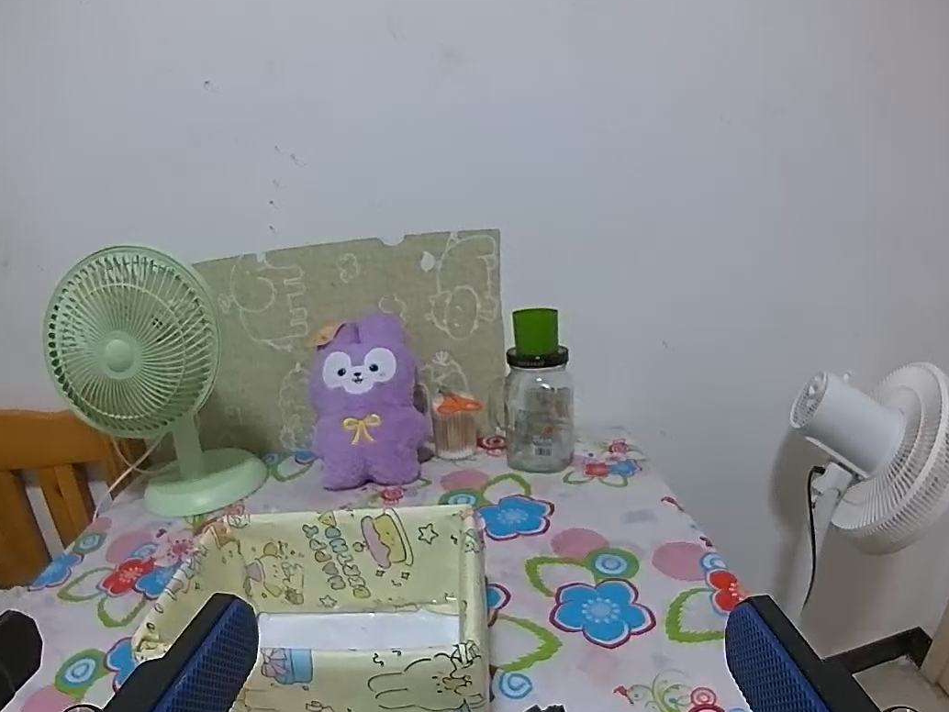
Which direction, right or left from the camera's perspective, does the purple plush bunny at <369, 433> travel if someone pushes it directly away from the green desk fan at <129, 334>? right
If columns are counted from the image's right edge, is the green desk fan at <129, 334>'s column number minus the purple plush bunny at <369, 433>'s negative or positive? positive
